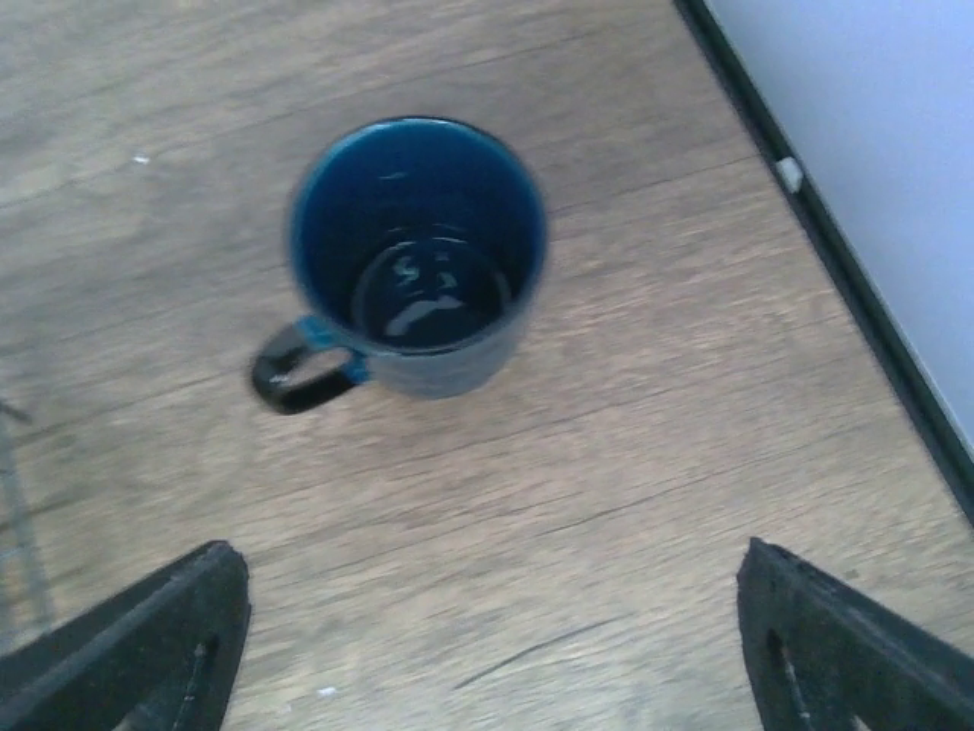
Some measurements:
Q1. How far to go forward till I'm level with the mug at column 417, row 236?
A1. Close to 19.9 centimetres.

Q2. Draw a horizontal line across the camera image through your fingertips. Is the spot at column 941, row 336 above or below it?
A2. In the camera image, the spot at column 941, row 336 is above the fingertips.

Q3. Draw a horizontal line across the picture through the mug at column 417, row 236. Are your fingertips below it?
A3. Yes.

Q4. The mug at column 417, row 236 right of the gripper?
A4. no

